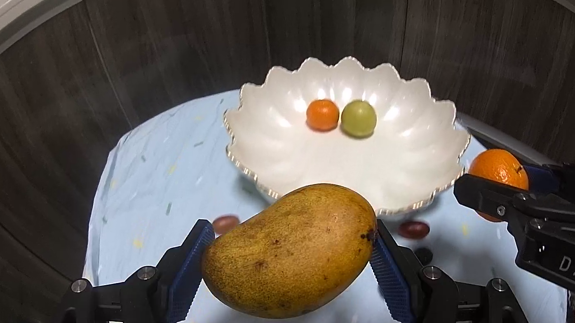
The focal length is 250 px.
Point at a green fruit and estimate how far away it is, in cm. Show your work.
Location: (358, 115)
Edges: (359, 100), (359, 137)
Apparent span = 137 - 100 = 37 px
Actual span ≈ 4.9 cm
Distance = focal length * actual span / apparent span = 250 * 4.9 / 37 = 33.1 cm
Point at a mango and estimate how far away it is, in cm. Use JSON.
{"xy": [285, 262], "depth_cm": 8.3}
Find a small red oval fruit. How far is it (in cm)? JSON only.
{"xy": [411, 228], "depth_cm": 22.4}
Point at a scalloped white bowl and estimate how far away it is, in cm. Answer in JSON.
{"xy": [397, 167], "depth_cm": 28.9}
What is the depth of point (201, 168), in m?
0.320
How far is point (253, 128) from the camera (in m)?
0.315
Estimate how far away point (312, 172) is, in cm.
29.6
